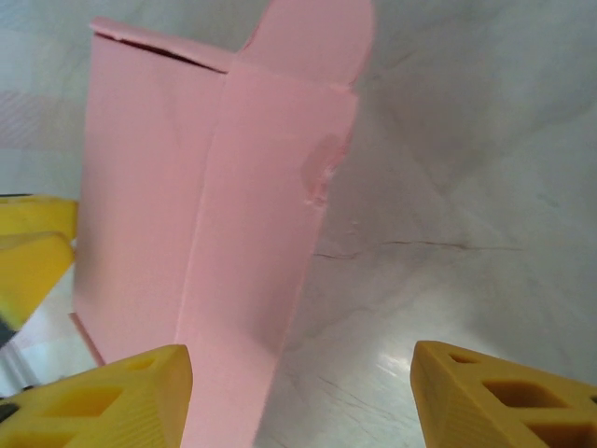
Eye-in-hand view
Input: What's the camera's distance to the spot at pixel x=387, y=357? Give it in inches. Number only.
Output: 4.8
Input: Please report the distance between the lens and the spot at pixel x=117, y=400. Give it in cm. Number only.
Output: 6.5
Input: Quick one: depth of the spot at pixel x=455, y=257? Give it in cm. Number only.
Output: 10.4
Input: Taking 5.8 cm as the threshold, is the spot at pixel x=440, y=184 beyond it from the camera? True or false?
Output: True
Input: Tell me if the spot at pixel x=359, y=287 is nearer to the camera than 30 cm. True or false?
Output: True
